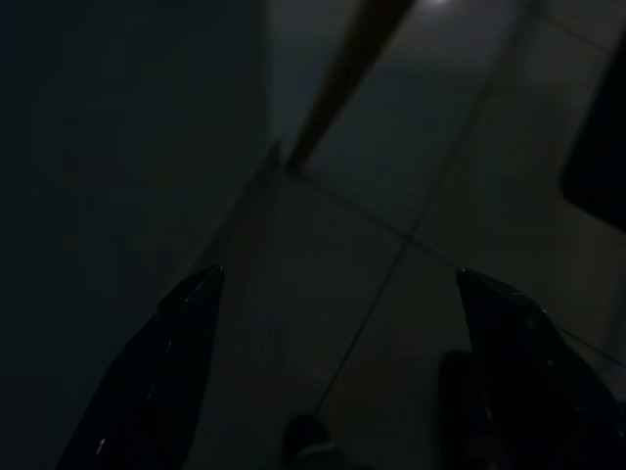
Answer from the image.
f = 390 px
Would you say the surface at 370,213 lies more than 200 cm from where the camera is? no
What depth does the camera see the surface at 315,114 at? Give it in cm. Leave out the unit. 53.4
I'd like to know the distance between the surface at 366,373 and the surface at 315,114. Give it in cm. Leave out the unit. 41.5
